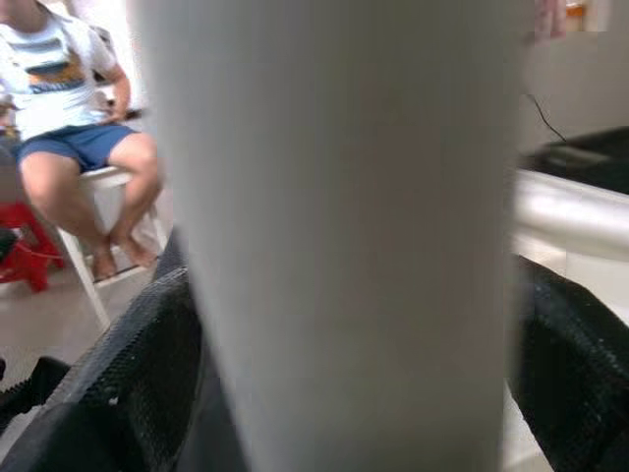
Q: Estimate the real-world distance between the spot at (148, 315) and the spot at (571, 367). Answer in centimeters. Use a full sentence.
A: The 3D distance between the spot at (148, 315) and the spot at (571, 367) comes to 7.3 cm.
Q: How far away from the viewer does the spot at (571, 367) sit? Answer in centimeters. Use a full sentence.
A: From the viewpoint of this photo, the spot at (571, 367) is 6.5 cm away.
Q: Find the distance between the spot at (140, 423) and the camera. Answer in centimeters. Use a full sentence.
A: The depth of the spot at (140, 423) is 6.2 cm.
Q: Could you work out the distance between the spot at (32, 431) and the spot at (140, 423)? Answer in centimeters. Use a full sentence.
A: The distance separating the spot at (32, 431) and the spot at (140, 423) is roughly 1.4 cm.
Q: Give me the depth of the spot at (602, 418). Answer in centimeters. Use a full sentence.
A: Looking through the camera, the spot at (602, 418) is about 6.0 cm away.
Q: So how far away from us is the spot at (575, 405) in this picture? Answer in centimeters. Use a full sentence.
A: Relative to the camera, the spot at (575, 405) sits at a depth of 6.5 cm.
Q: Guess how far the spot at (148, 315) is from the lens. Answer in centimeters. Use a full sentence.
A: The spot at (148, 315) lies at roughly 7.1 cm from the camera.
